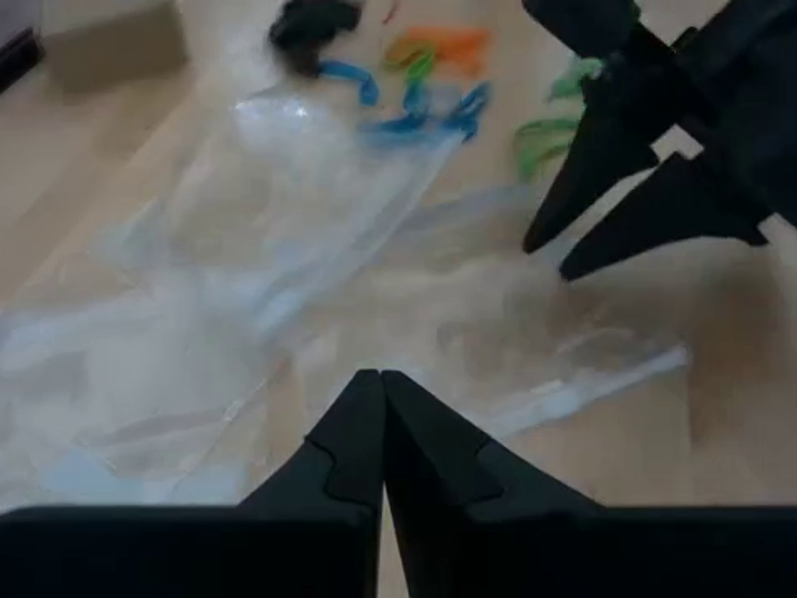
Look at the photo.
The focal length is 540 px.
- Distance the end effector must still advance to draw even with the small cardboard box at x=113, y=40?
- 36.2 cm in the pointing direction.
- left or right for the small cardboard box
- Left, I think.
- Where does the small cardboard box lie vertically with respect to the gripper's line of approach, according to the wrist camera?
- Should be 10.6 cm up.
